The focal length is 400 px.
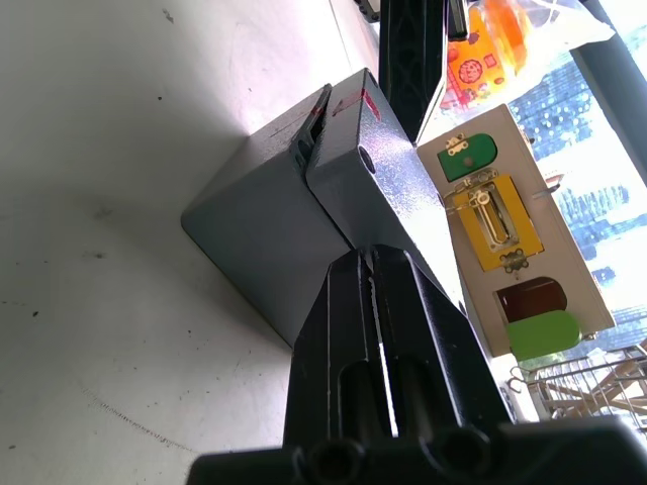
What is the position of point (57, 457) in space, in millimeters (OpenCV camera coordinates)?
(-48, 39, 70)

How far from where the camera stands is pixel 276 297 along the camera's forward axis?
4.98 inches

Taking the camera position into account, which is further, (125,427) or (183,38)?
(183,38)

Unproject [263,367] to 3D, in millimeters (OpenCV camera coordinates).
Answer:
(-20, 40, 125)

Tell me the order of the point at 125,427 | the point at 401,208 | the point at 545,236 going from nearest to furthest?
the point at 125,427 < the point at 401,208 < the point at 545,236

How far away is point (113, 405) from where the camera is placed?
82 millimetres

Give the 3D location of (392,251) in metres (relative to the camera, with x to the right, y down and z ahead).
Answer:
(0.016, 0.003, 0.097)

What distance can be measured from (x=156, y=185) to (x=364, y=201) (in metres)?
0.06

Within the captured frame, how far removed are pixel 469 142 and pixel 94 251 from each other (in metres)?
0.45

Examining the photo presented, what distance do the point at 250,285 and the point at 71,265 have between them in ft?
0.17

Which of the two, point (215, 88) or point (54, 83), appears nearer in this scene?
point (54, 83)

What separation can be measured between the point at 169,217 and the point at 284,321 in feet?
0.16

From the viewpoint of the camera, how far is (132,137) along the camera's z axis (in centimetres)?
11.1

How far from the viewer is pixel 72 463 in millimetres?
72

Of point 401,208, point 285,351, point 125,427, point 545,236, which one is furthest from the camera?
point 545,236

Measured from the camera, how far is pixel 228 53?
18.0 centimetres

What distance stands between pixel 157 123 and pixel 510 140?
0.42 m

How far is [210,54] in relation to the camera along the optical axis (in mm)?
165

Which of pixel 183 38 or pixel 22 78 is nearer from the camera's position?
pixel 22 78

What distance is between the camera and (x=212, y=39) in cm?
17.1

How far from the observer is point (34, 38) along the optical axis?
0.315 feet

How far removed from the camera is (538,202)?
1.362 feet
